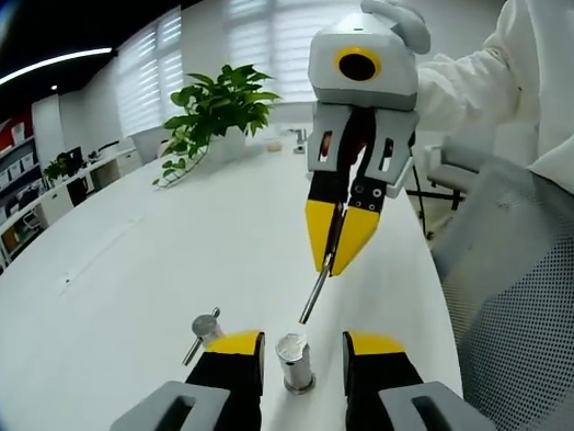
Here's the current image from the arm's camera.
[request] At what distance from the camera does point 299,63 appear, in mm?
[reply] About 1986 millimetres from the camera.
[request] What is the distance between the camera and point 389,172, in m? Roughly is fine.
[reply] That's 0.14 metres.
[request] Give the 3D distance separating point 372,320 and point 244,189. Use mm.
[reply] approx 424 millimetres
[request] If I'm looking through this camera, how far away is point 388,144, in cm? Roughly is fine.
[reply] That's 15 centimetres.
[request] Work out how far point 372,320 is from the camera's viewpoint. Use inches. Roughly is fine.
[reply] 8 inches or so.
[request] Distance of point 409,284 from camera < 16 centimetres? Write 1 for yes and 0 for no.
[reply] 0
